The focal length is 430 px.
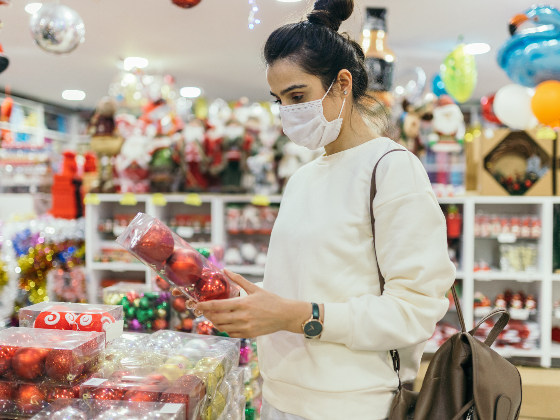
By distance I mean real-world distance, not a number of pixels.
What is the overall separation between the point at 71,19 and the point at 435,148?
2.68m

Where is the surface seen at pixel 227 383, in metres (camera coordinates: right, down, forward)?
(-0.12, 0.39, 0.96)

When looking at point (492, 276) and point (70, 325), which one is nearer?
point (70, 325)

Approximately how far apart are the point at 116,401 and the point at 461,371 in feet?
2.16

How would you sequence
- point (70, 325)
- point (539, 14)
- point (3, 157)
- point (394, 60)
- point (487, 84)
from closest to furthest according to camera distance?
point (70, 325) < point (539, 14) < point (394, 60) < point (3, 157) < point (487, 84)

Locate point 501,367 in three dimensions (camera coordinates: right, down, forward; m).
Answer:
(0.44, 0.31, 0.85)

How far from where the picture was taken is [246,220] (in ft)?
10.6

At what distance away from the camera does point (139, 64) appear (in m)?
4.89

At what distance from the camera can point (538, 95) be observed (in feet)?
8.66

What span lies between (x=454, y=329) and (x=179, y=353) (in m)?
2.66

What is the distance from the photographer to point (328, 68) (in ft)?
3.01

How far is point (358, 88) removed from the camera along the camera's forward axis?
1.01 meters

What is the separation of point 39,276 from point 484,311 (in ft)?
9.91

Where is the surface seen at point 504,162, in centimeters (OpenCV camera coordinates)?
(150, -32, 290)

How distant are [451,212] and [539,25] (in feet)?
4.05

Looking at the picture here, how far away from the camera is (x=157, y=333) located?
3.60ft

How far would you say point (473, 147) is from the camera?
10.7ft

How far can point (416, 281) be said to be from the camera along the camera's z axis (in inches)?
29.8

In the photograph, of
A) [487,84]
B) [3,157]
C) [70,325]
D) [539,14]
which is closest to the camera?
[70,325]

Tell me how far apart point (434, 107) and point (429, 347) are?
1.86 meters

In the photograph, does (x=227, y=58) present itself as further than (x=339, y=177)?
Yes

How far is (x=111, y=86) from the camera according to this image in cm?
445

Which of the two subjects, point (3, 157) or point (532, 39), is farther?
point (3, 157)
